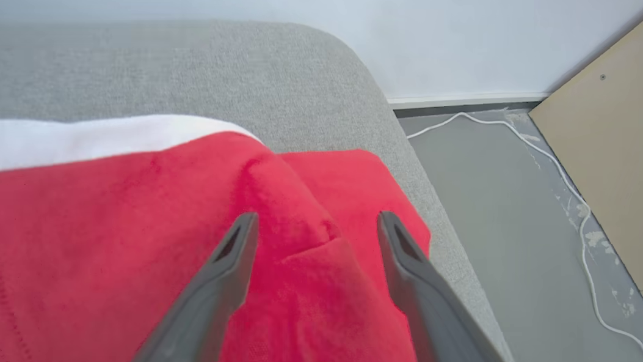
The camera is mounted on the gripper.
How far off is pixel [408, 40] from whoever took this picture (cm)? From the lens, pixel [408, 40] is about 51.7 centimeters away.
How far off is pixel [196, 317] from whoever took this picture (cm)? From the lens, pixel [196, 317] is about 6.8 centimeters away.
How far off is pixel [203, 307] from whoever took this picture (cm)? From the lens, pixel [203, 307] is about 7.0 centimeters away.
